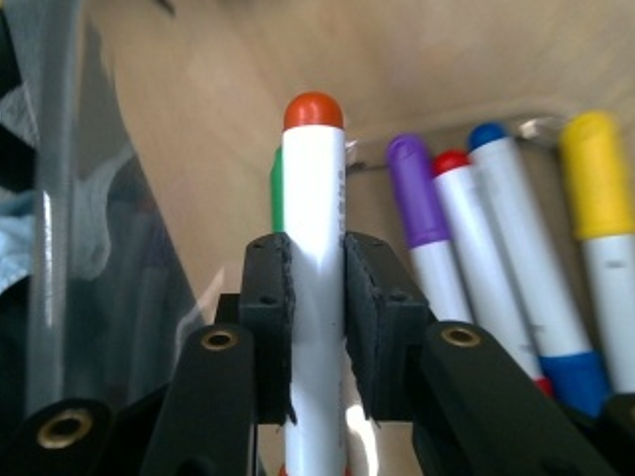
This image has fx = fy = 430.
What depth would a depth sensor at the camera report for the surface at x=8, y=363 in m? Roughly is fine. roughly 0.20 metres
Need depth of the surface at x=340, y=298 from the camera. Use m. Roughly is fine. roughly 0.10 metres
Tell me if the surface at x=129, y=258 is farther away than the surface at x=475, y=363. yes
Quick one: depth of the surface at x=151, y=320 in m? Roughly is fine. roughly 0.22 metres
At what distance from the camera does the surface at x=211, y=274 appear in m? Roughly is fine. roughly 0.22 metres
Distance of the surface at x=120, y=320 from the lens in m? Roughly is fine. roughly 0.22 metres
